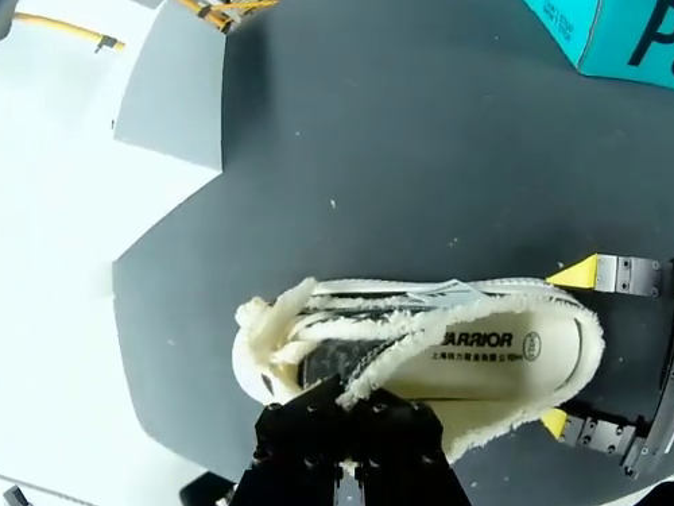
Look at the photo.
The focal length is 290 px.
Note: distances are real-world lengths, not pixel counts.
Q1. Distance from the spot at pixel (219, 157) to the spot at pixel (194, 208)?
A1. 0.071 m.

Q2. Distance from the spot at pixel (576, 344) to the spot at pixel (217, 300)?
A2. 0.320 m.

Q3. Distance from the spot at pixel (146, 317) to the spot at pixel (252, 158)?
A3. 0.308 m.

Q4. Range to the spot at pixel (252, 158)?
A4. 0.279 m.

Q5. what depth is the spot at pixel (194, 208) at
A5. 0.319 m.

